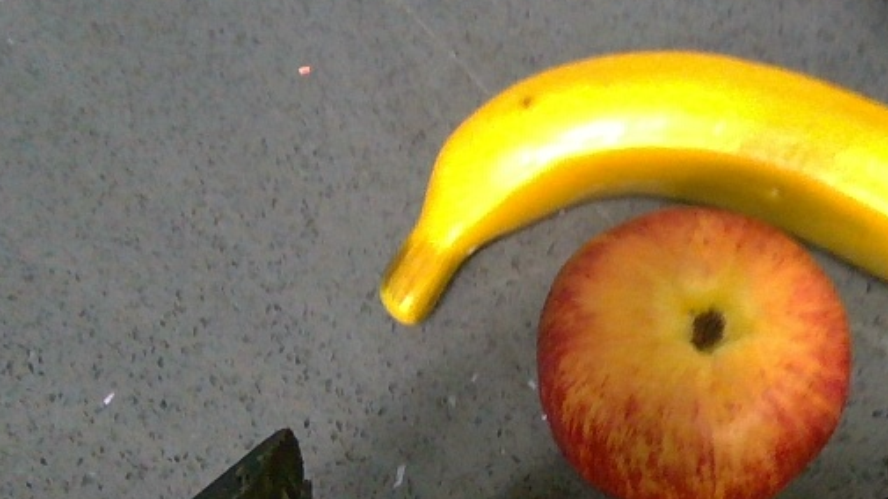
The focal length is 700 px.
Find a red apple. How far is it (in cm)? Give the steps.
Position in the image: (693, 359)
Edge pixels: (538, 363), (850, 363)
Apparent span = 850 - 538 = 312 px
Actual span ≈ 6.1 cm
Distance from the camera = focal length · actual span / apparent span = 700 · 6.1 / 312 = 13.7 cm
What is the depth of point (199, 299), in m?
0.225
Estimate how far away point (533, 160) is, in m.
0.195
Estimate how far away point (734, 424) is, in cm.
13.1
